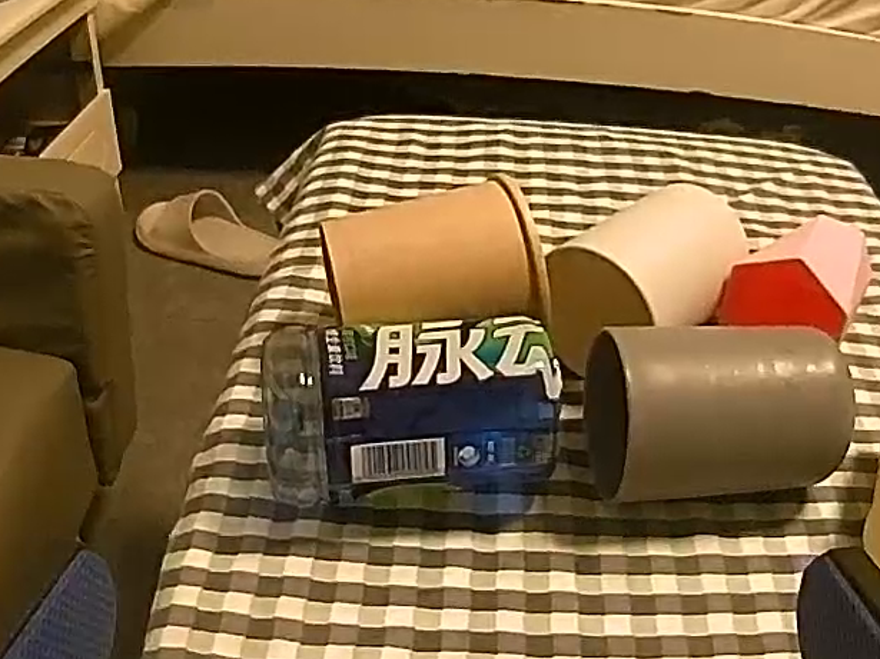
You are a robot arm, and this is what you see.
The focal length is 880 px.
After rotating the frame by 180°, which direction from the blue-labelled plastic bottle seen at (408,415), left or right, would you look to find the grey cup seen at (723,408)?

left

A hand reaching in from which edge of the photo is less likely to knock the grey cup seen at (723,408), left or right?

left

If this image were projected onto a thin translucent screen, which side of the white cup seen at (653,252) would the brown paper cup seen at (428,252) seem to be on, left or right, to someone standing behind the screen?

right

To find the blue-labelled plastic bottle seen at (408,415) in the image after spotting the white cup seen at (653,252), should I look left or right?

left

